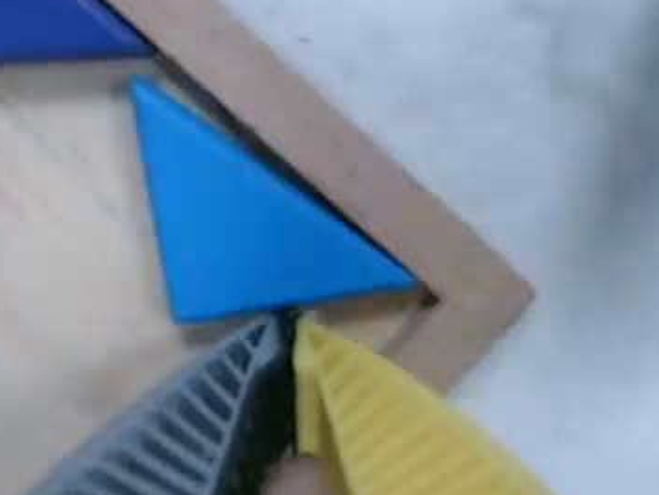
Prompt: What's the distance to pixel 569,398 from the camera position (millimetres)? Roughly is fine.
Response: 129

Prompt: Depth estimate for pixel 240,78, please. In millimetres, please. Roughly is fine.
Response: 113

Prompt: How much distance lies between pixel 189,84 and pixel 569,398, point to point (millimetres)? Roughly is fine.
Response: 74

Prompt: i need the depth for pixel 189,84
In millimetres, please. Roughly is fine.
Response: 120

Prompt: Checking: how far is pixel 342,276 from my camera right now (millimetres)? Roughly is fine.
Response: 117

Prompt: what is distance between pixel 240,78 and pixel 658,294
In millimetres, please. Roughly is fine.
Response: 70

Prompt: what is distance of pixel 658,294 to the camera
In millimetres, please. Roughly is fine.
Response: 126

